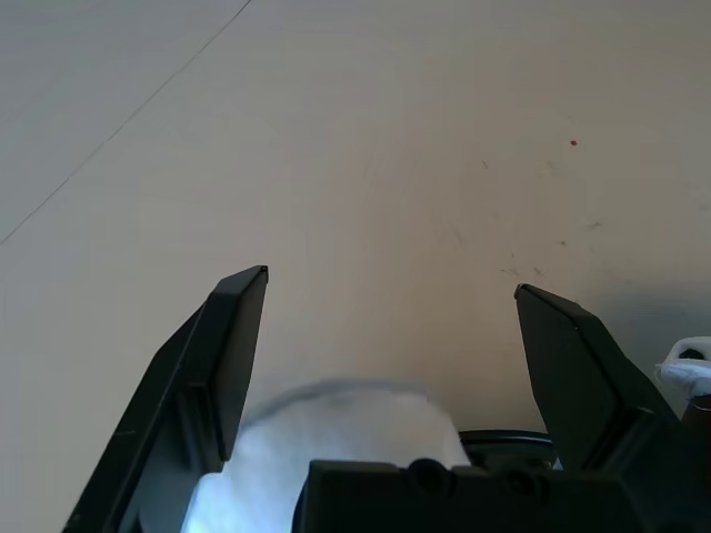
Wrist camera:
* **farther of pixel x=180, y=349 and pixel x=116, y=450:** Pixel x=180, y=349
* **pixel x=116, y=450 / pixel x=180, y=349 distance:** 1in
